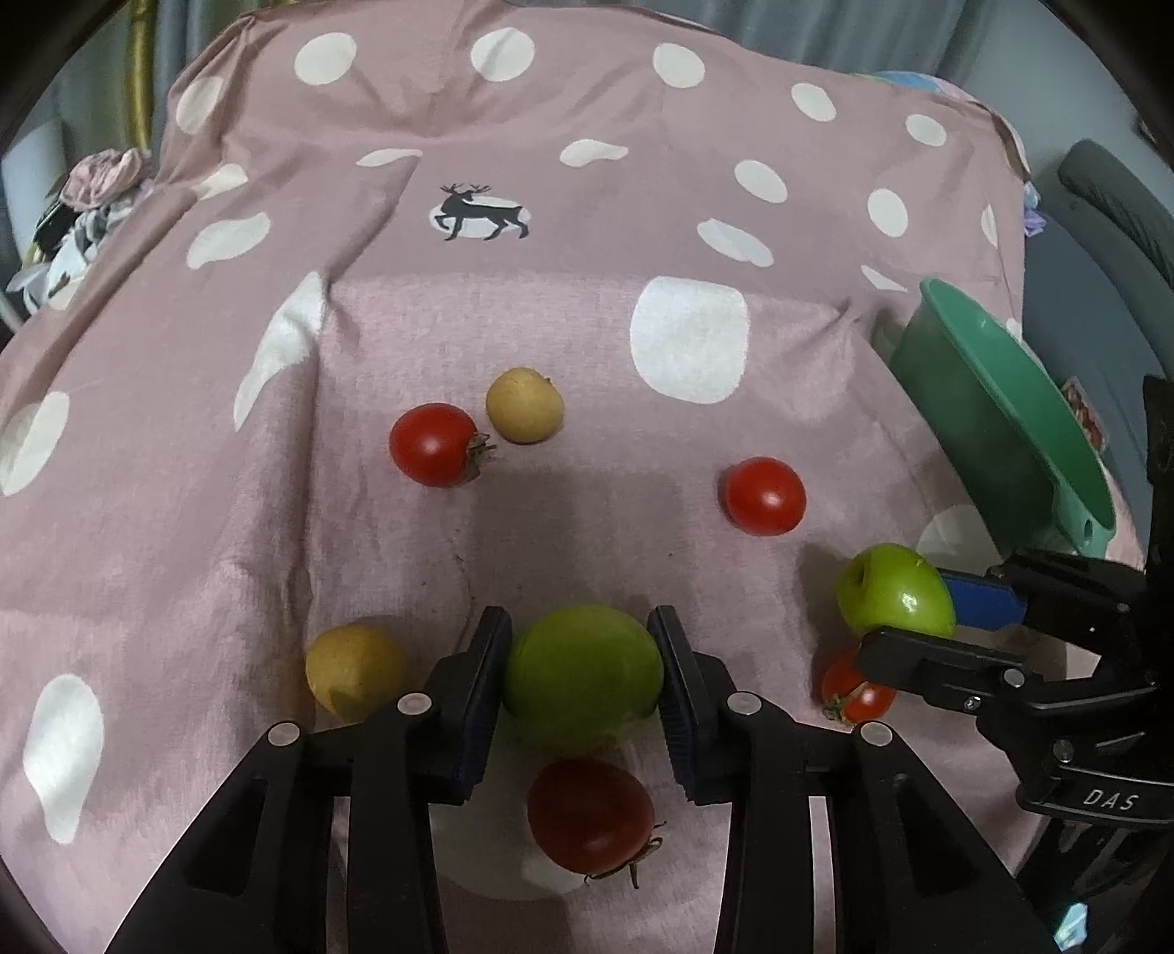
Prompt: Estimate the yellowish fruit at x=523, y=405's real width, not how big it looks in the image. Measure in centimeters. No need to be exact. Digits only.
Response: 3

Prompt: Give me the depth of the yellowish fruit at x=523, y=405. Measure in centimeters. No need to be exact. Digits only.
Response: 15

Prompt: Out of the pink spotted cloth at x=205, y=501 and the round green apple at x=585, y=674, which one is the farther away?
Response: pink spotted cloth

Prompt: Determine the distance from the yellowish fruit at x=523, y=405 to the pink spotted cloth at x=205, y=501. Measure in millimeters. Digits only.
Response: 125

